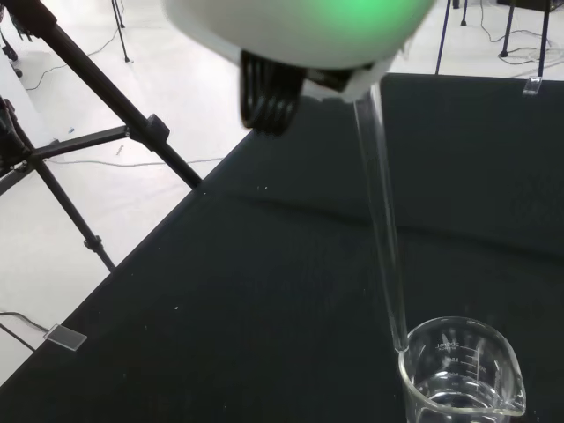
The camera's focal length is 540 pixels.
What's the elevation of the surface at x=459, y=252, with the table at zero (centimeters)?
about 0.0 cm
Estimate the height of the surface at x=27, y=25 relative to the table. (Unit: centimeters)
about 23.0 cm
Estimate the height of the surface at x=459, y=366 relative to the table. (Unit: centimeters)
about 5.2 cm
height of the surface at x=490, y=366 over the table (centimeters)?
about 6.7 cm
